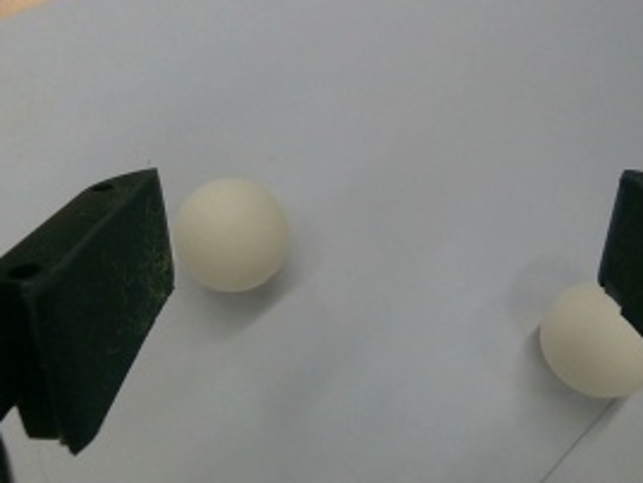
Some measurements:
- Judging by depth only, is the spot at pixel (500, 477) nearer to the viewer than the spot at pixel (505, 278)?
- yes
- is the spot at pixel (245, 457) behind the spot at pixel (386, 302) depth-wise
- no
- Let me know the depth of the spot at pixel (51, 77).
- ~9 inches
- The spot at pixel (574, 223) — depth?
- ~9 inches
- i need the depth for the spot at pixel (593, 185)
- ~9 inches
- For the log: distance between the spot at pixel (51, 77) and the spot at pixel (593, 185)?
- ~10 inches
